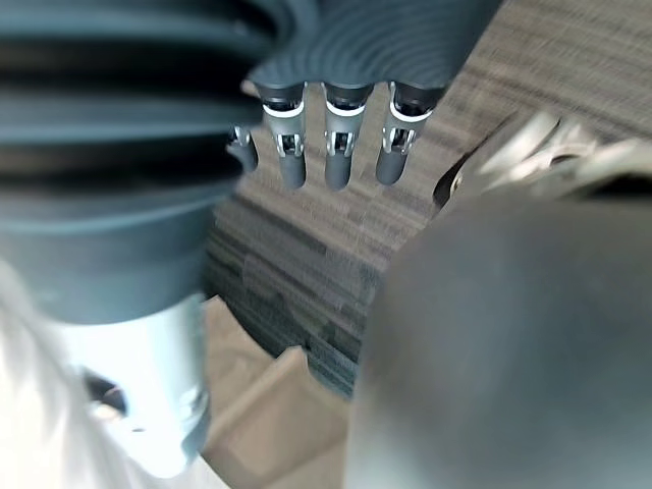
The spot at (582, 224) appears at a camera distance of 12.1 centimetres.
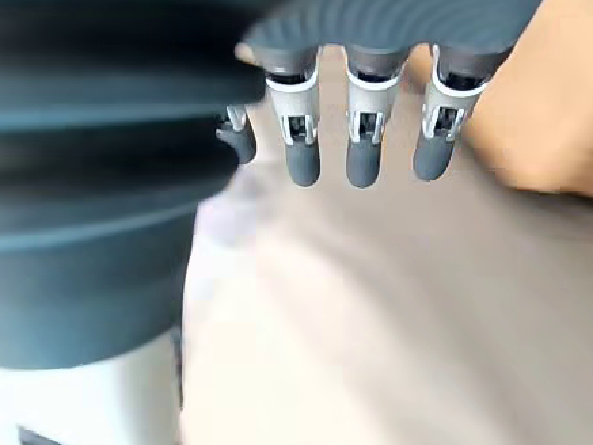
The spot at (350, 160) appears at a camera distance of 17.9 centimetres.
